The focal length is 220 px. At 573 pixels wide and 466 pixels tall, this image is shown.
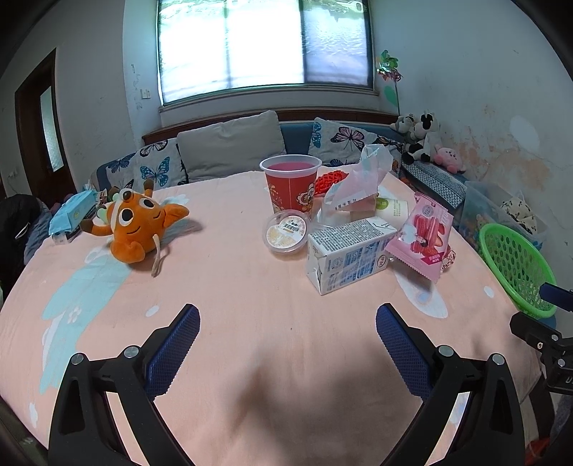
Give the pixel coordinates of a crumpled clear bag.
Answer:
[357, 183]

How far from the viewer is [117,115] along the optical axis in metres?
1.022

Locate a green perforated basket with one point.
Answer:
(515, 267)

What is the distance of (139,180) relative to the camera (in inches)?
41.95

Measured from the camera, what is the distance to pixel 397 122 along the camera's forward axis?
3.947 ft

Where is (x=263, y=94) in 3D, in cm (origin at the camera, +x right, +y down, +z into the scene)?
(-19.7, -130.2, 159.9)

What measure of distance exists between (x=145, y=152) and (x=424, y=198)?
1382mm

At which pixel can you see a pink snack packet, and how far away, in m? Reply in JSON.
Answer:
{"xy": [425, 240], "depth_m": 0.233}

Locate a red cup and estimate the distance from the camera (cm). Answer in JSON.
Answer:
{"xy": [290, 184], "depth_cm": 29.4}

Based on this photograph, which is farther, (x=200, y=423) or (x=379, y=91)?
(x=379, y=91)

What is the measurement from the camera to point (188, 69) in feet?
4.619

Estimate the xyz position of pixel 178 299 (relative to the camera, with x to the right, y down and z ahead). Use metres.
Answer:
(-0.141, 0.073, 0.260)

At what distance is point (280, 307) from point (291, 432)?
0.459 ft

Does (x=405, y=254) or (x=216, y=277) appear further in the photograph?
(x=216, y=277)

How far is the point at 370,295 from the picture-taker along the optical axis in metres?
0.249

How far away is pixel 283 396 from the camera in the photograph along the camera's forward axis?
0.532ft

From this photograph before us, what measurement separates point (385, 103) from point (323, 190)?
1.794m

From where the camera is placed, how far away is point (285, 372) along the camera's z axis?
7.15 inches

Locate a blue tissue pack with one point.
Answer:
(74, 211)

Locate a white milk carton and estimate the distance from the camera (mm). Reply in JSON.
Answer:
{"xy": [347, 256], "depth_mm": 230}

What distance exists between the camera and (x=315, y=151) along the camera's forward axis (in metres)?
1.186

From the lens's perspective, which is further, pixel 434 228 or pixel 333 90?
pixel 333 90

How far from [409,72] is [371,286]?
5.770 ft
